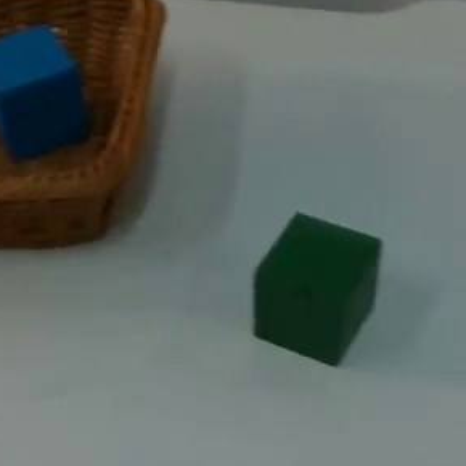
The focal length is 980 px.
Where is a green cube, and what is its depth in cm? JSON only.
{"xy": [317, 278], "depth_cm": 46.7}
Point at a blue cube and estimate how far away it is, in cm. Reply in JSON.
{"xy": [28, 77], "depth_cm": 55.1}
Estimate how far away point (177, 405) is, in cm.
48.2
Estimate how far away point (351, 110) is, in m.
0.631
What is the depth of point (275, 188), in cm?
58.4
